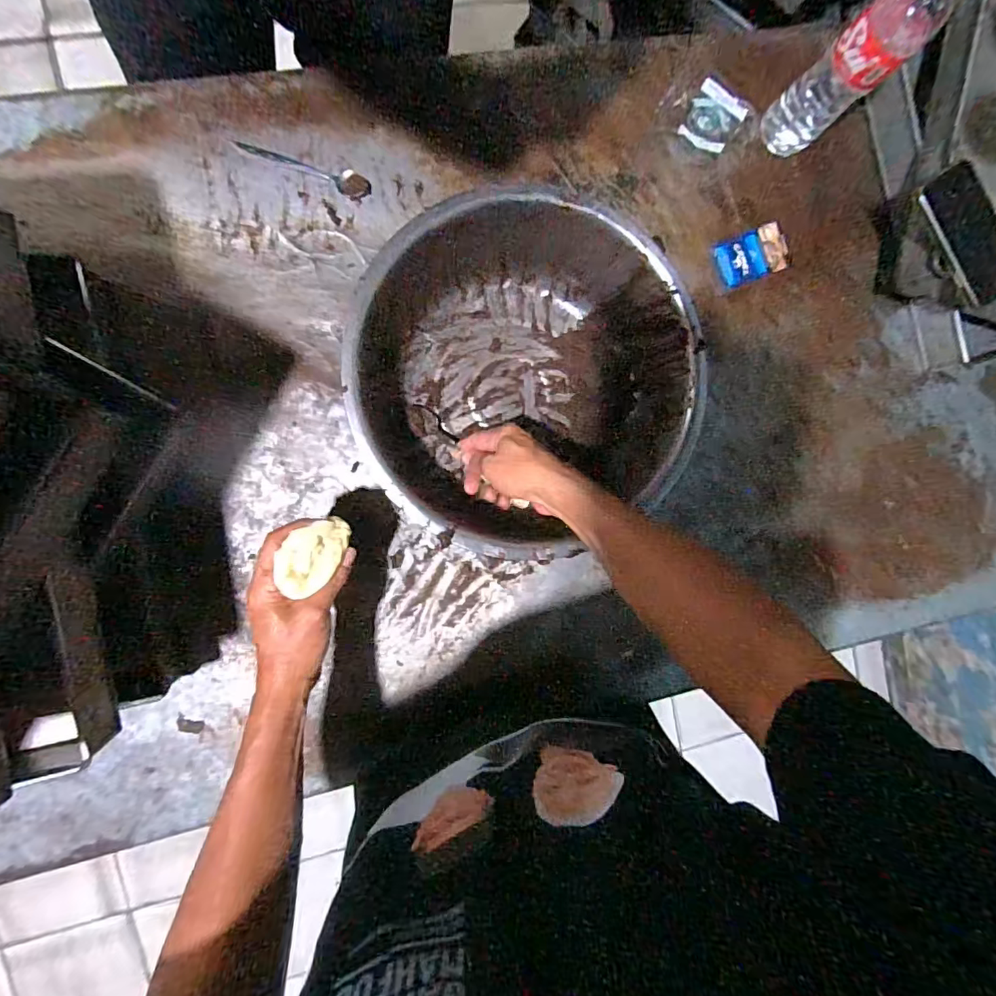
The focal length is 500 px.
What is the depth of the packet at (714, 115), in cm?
60.4
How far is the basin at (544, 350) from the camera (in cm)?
54.0
